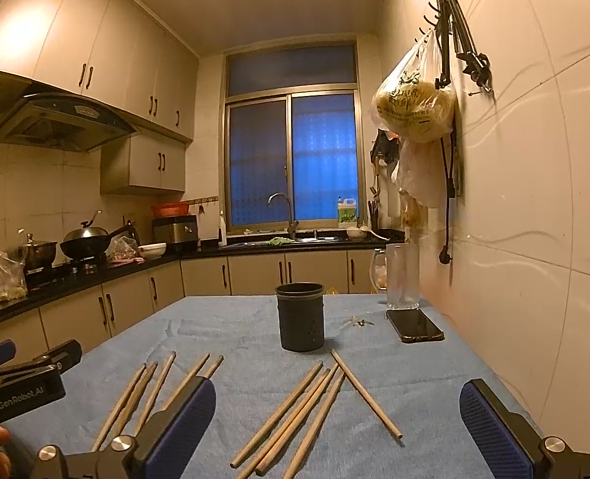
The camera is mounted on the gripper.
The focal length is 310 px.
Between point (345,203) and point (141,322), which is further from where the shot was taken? Point (345,203)
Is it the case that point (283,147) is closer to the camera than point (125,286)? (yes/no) No
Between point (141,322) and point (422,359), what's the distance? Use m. ~0.62 m
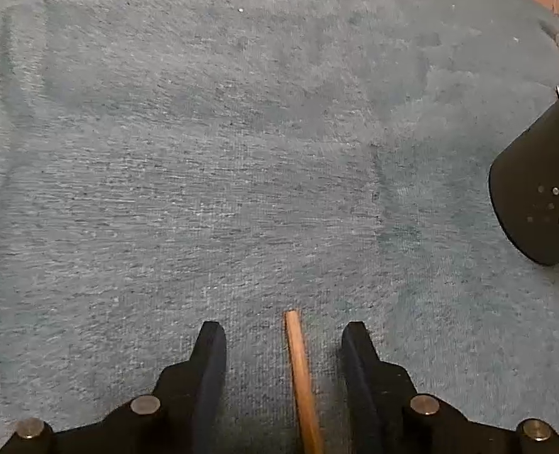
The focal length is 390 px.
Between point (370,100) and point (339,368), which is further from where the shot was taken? Point (370,100)
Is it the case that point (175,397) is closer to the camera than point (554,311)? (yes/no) Yes
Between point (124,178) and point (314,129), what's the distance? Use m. ~0.09 m
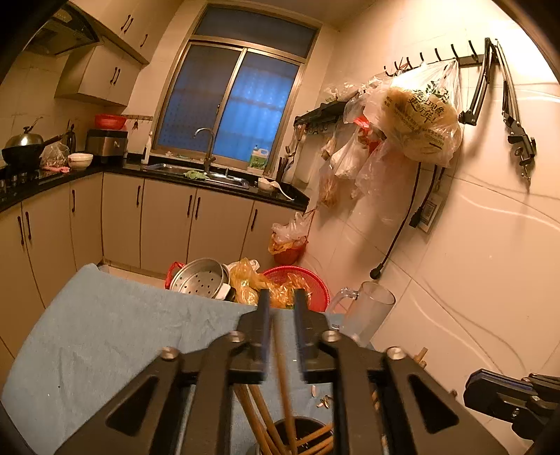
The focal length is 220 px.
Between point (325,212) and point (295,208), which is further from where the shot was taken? Point (295,208)
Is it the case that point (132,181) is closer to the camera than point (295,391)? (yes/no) No
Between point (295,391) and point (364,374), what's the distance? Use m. ~0.31 m
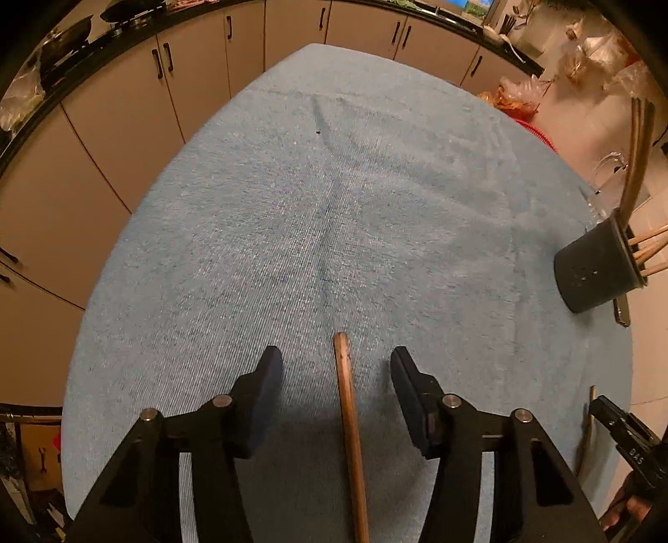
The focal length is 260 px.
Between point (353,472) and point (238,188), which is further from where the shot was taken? Point (238,188)
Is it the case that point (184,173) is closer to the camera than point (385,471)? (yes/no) No
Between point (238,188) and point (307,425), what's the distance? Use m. ~0.16 m
